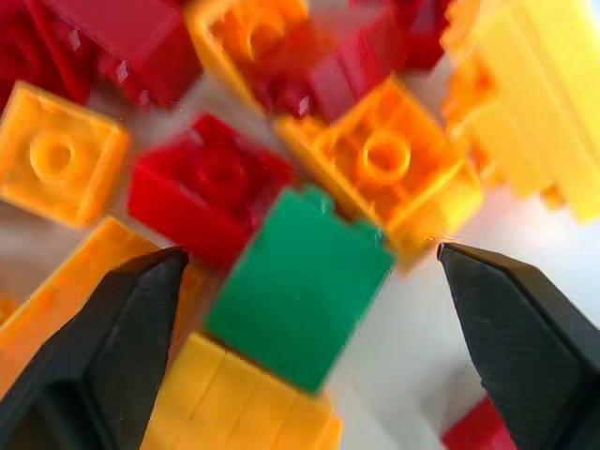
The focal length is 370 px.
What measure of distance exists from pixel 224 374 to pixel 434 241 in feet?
0.217

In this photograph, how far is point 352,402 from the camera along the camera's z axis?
0.113 m

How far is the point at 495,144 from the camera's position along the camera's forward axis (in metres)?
0.094

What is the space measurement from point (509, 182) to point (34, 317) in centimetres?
13.0

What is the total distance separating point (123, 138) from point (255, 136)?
39 mm

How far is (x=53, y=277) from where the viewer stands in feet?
0.302

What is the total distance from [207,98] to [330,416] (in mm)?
98

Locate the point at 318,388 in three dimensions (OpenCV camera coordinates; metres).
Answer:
(0.006, 0.040, 0.091)

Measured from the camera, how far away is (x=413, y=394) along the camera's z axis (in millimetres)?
113

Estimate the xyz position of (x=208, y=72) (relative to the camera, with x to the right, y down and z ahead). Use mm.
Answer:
(-27, -47, 114)

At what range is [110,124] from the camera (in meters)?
0.098

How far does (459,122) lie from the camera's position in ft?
0.312

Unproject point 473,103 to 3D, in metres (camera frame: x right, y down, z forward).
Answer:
(0.044, -0.030, 0.091)

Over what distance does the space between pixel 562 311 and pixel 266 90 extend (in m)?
0.083

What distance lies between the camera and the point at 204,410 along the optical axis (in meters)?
0.087

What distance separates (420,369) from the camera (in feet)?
0.369

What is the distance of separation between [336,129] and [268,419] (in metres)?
0.076

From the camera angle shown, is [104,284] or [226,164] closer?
[104,284]

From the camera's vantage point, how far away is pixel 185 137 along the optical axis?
100mm
